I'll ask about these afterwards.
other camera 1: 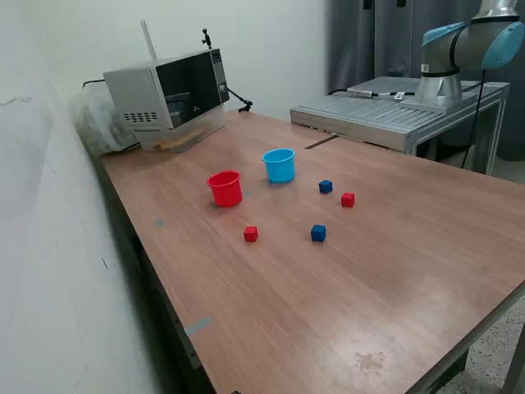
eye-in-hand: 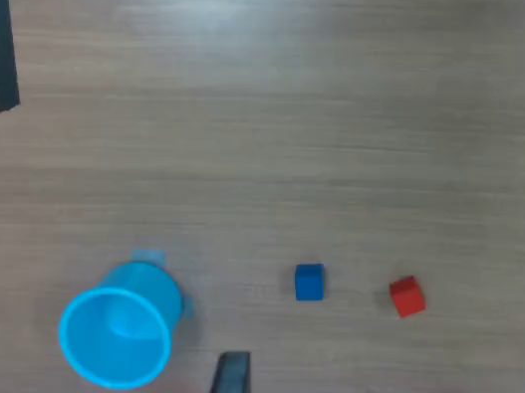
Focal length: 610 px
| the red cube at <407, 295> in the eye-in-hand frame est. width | 2.9 cm |
